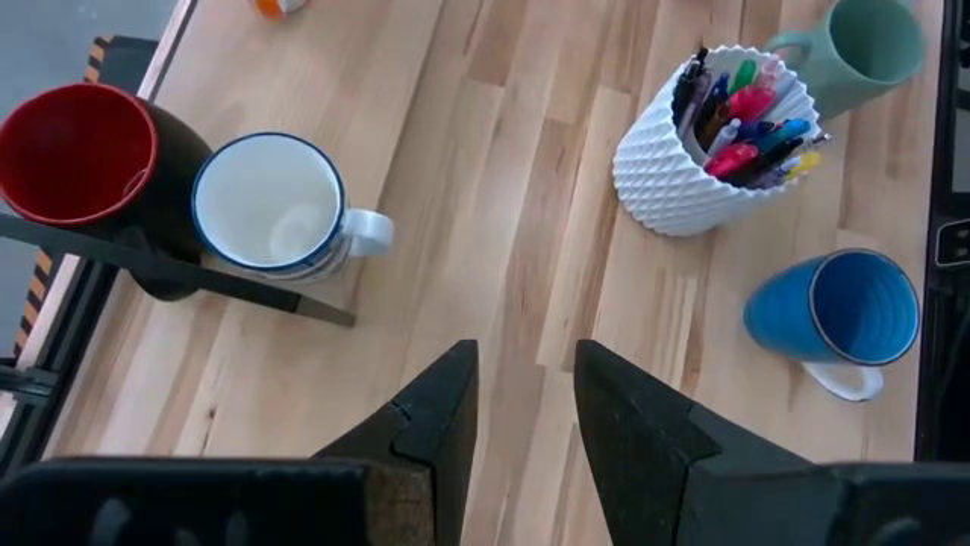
- Which direction, right or left, must x grow across the image so that the blue mug at (834, 311) gets a larger x than the dark red mug at (102, 156)?
A: left B: right
- B
- If the blue mug at (834, 311) were pushed to the right in the image, would it end up nearer the photo's centre?
A: no B: yes
- A
